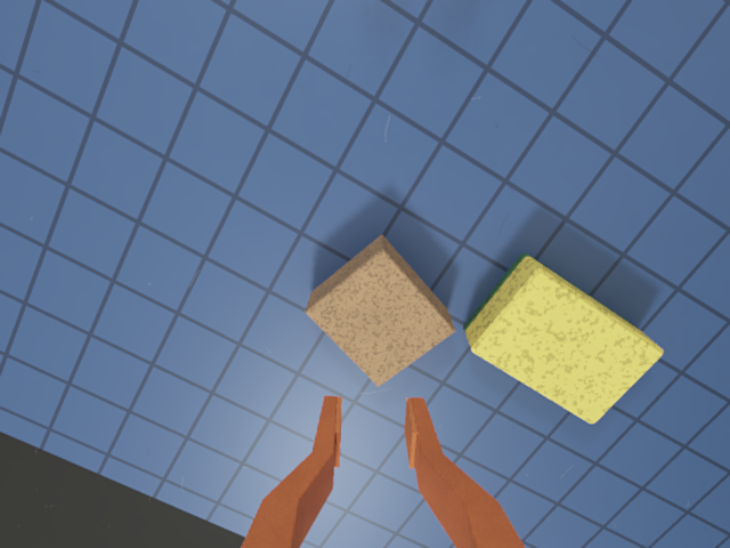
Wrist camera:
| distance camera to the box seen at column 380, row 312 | 27.2 centimeters |
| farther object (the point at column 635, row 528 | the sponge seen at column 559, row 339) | The point at column 635, row 528 |
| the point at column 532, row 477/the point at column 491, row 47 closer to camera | The point at column 491, row 47 |
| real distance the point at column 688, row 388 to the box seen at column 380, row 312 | 22.1 centimeters |
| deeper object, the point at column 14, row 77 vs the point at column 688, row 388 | The point at column 688, row 388 |
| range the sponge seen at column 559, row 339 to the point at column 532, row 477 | 13.3 centimeters |
